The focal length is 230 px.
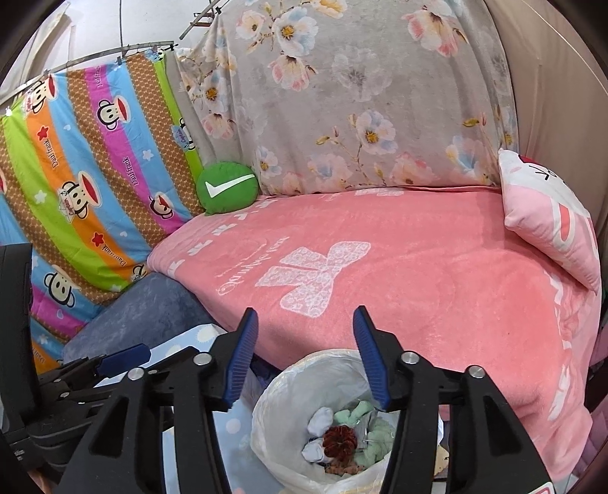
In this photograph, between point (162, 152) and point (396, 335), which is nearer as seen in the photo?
point (396, 335)

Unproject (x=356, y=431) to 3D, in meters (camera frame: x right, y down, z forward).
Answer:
(0.102, 0.353, 0.369)

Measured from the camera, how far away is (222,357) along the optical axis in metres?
0.088

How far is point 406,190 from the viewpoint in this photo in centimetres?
81.7

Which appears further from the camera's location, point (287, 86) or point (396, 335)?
point (287, 86)

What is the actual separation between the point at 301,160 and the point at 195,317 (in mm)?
813

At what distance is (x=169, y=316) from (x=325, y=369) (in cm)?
65.8

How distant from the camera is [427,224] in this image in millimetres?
593

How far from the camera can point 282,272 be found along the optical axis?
1.960 ft

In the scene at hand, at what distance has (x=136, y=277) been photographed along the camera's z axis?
963 millimetres

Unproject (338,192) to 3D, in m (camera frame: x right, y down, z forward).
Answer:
(0.146, -0.287, 1.035)

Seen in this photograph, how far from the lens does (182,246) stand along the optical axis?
38.46 inches

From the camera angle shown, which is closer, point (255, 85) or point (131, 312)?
point (131, 312)

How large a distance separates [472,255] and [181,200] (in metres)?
1.306

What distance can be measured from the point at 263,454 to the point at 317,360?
0.606 feet

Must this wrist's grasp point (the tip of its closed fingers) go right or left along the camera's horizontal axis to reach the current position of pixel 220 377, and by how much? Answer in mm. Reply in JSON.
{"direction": "left", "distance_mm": 34}

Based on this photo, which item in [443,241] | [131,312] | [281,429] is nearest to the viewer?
[281,429]

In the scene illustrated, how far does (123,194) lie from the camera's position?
83.0cm

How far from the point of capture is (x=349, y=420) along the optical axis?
0.406 m

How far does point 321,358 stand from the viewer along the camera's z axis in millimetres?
369

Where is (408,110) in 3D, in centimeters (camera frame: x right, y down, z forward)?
(34.3, -48.6, 62.6)

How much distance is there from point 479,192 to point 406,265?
0.484 m

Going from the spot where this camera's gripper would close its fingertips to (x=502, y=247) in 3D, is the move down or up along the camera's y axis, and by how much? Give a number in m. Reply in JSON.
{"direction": "up", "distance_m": 0.056}

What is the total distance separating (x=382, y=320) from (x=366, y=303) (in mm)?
56

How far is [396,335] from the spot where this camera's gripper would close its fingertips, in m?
0.286

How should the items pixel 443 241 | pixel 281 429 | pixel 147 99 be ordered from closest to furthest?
pixel 281 429, pixel 443 241, pixel 147 99

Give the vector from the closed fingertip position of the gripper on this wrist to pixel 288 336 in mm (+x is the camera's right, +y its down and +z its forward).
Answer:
(-36, 126, 323)
